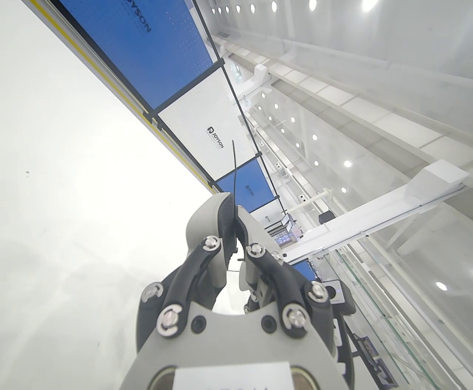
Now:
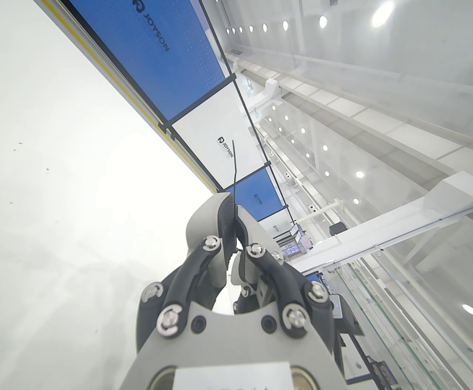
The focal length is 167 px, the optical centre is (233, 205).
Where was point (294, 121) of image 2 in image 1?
[284, 109]
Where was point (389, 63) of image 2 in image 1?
[377, 50]
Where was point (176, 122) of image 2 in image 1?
[163, 111]
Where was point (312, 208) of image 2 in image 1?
[302, 198]
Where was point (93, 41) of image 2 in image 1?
[68, 22]
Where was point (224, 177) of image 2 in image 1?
[215, 169]
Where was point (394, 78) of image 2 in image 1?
[382, 66]
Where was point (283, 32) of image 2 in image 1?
[272, 13]
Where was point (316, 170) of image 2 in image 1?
[306, 159]
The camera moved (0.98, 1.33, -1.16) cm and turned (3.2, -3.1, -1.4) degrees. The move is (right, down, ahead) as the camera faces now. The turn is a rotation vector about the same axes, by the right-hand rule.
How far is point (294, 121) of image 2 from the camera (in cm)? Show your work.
Match in image 1: (284, 109)
Lens distortion: small
Corrected for the turn = (284, 109) rotated by (-3.2, 3.1, 1.4) degrees = (295, 121)
Disparity in x = 295 - 294 = 1 px, too small to triangulate
Depth ~ 671.3 cm
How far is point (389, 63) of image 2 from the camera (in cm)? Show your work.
Match in image 1: (377, 50)
Lens distortion: too large to triangulate
Depth ~ 338.8 cm
